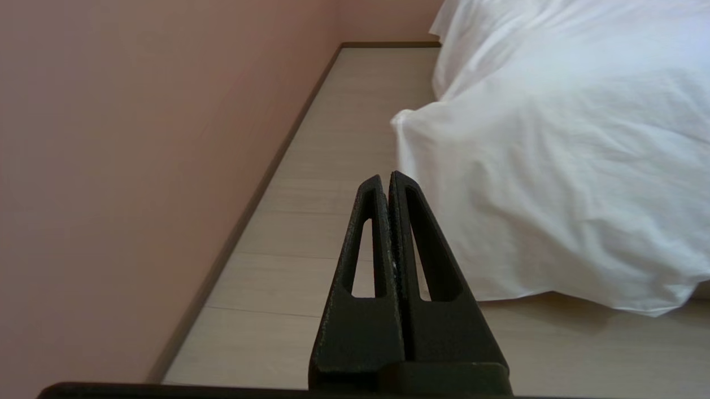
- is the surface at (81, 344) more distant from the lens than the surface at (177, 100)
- no
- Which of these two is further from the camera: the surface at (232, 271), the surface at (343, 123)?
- the surface at (343, 123)
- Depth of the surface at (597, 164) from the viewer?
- 24.1 in
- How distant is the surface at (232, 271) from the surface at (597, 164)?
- 35.3 in
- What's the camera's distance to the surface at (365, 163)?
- 57.7 in
